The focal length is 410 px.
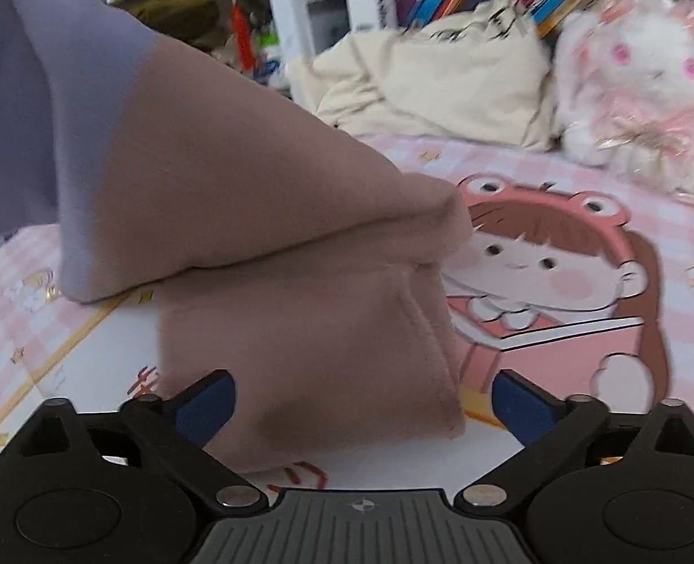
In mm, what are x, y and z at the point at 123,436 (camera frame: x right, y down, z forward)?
(-47, 33, 75)

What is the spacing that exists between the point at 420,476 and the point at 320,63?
0.486 metres

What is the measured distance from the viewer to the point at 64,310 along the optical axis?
293 millimetres

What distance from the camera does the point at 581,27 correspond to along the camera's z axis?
0.903ft

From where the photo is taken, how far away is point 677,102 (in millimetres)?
228

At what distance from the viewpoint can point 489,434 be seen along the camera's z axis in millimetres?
168

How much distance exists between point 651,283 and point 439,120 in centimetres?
27.1

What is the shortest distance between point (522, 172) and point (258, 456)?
30.4 cm

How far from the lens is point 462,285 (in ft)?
0.791

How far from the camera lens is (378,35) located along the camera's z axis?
436 millimetres

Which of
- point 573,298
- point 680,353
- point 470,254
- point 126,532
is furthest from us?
point 470,254

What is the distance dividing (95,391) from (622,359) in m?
0.298

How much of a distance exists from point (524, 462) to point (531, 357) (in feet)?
0.475

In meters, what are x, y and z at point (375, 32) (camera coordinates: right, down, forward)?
(0.032, -0.297, 0.438)

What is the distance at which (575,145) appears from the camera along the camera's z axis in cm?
32.2

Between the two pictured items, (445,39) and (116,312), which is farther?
(445,39)

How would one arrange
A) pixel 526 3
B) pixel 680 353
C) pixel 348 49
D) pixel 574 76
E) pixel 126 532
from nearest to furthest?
pixel 126 532 < pixel 680 353 < pixel 574 76 < pixel 526 3 < pixel 348 49

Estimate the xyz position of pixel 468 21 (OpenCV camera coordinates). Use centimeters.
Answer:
(14.0, -30.4, 40.6)

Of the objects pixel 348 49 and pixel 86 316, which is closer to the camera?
pixel 86 316

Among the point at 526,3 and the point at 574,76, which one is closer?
the point at 574,76

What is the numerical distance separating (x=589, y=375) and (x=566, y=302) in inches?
2.02

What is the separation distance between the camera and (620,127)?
0.279 meters

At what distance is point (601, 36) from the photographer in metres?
0.253
